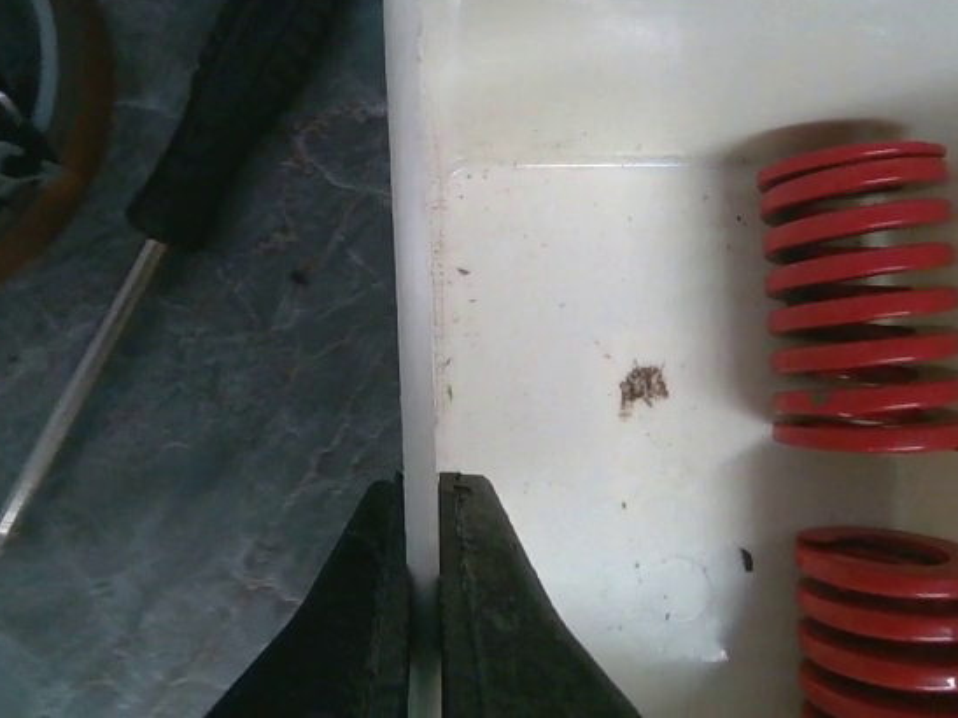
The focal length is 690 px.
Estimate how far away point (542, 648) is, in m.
0.056
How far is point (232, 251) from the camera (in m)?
0.144
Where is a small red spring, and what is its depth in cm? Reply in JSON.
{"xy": [883, 398], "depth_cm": 12.1}
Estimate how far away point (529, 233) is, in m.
0.142
